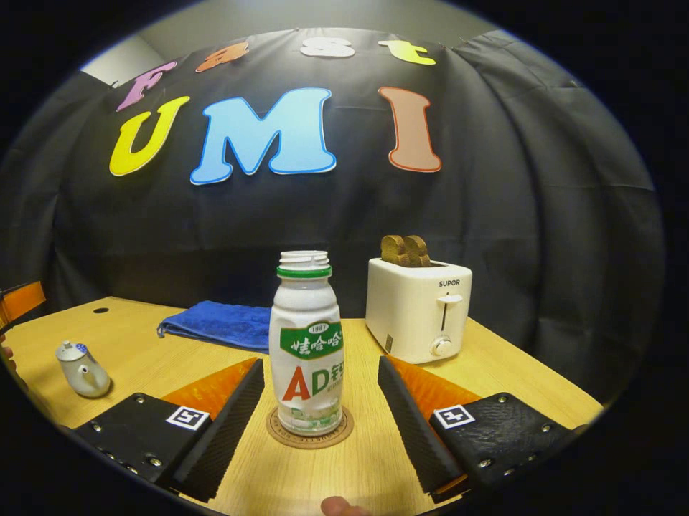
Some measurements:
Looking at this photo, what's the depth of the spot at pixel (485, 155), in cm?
47.6 centimetres
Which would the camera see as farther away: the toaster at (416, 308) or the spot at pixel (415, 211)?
The spot at pixel (415, 211)
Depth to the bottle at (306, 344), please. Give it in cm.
14.1 centimetres
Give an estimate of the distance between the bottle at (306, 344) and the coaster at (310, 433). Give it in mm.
117 millimetres
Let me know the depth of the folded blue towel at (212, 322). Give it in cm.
40.0 centimetres
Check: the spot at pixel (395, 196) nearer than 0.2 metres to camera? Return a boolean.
False
